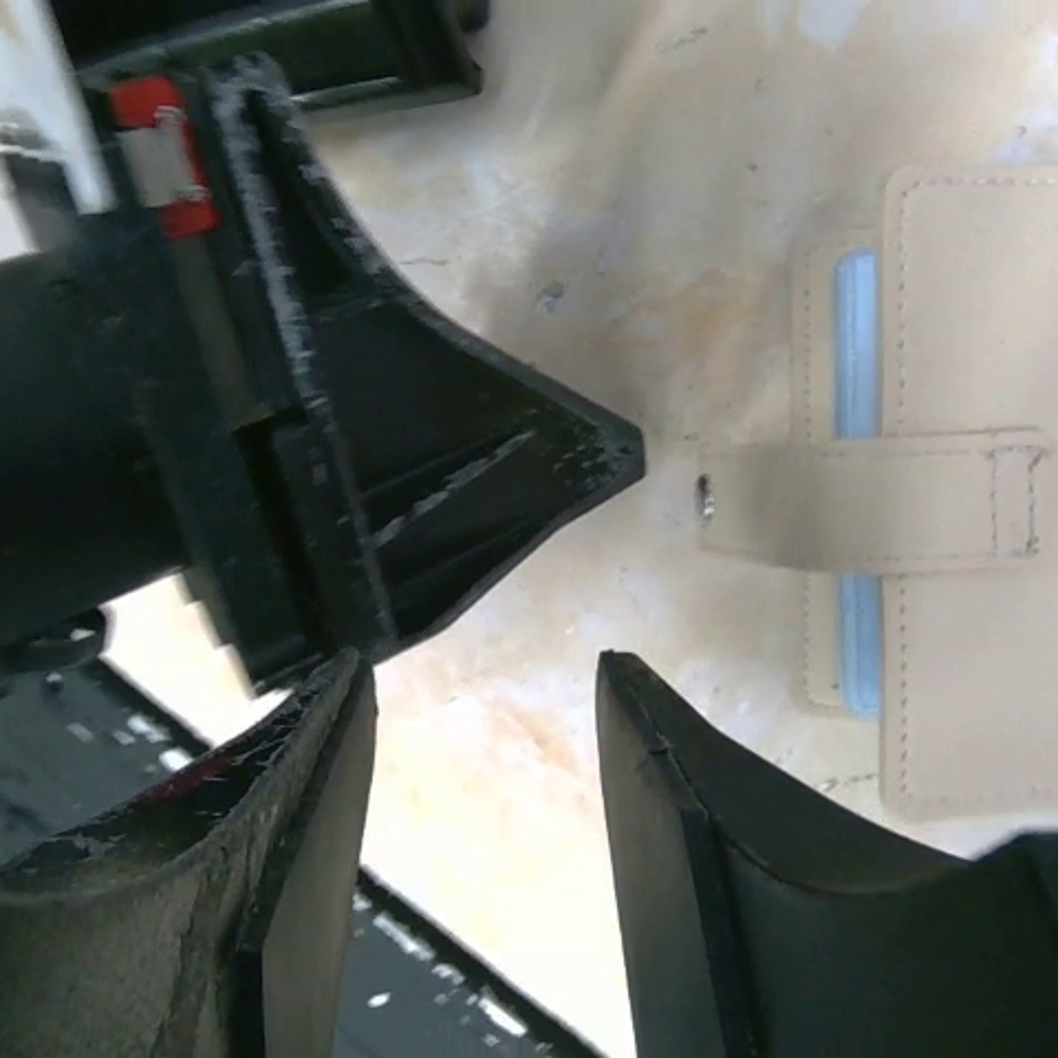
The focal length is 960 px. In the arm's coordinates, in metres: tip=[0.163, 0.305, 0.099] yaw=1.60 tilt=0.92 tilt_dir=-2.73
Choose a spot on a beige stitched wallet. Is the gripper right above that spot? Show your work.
Beige stitched wallet: at (1030, 508)
Going straight down, the gripper lands at: (658, 610)
Offset right in the picture ≈ 0.076 m
Offset up in the picture ≈ 0.026 m
Picture right, in the arm's axes = (cos(yaw), sin(yaw)) = (cos(1.60), sin(1.60)) = (-0.029, 1.000)
Picture up, in the arm's axes = (-sin(yaw), cos(yaw)) = (-1.000, -0.029)
Move = offset right × picture right + offset up × picture up = 0.076 × (-0.029, 1.000) + 0.026 × (-1.000, -0.029) = (-0.028, 0.075) m
Goal = tip + move = (0.163, 0.305) + (-0.028, 0.075) = (0.135, 0.380) m
Distance to move = √((-0.028)² + 0.075²) = 0.080 m
Lined up (within 0.02 m)? 0.080 ≥ 0.02, so no
